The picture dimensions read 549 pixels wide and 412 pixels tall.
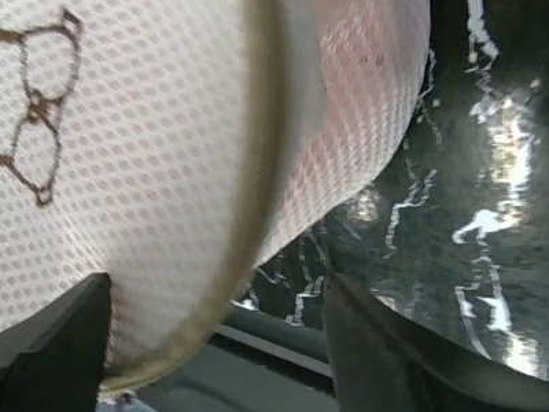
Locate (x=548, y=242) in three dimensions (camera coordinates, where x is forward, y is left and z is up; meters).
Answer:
(0.188, -0.091, -0.012)

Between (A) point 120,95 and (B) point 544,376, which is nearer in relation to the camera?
(A) point 120,95

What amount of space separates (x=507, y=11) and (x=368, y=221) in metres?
0.10

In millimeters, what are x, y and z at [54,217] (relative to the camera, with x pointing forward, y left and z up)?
(150, 64, -3)

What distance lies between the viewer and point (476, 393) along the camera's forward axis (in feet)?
0.23

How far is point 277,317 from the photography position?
1.011 ft

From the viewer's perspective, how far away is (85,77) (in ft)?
0.46

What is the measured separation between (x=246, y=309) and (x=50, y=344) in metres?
0.24

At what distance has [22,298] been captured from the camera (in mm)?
161

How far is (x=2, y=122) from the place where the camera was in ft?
0.52

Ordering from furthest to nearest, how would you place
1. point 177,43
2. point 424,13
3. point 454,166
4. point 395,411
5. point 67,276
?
point 454,166 > point 424,13 > point 67,276 > point 177,43 > point 395,411

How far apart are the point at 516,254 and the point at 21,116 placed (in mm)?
171

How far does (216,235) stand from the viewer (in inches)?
4.86

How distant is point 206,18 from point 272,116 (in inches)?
1.03

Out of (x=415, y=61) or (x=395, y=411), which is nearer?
(x=395, y=411)

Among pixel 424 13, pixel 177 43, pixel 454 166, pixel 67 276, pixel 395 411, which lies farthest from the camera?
pixel 454 166

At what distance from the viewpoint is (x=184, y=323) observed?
0.13 metres

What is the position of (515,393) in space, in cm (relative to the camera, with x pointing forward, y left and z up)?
(7.1, -3.1, -2.4)

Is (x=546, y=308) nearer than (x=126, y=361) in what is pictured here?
No

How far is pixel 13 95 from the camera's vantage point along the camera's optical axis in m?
0.15

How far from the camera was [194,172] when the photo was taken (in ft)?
0.41

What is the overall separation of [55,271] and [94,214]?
25 millimetres

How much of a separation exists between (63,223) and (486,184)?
14.1 cm
